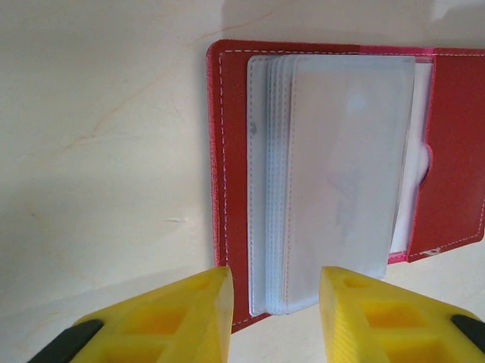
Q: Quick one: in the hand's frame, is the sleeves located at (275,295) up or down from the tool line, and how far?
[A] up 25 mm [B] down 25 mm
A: [B]
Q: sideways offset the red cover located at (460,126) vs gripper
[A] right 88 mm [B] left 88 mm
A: [A]
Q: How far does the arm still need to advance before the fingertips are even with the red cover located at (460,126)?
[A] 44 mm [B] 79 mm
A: [B]
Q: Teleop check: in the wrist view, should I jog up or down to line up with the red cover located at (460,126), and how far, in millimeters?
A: up 19 mm
